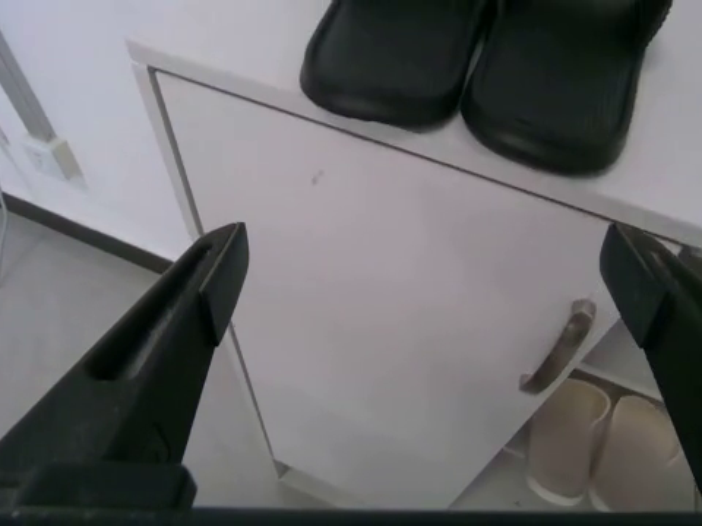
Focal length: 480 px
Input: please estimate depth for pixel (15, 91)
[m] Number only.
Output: 0.846
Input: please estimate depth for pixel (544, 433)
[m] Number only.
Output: 0.588
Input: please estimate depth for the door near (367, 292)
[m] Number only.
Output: 0.333
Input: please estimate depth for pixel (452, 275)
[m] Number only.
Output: 0.284
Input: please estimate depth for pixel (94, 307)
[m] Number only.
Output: 1.084
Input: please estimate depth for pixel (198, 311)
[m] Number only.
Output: 0.105
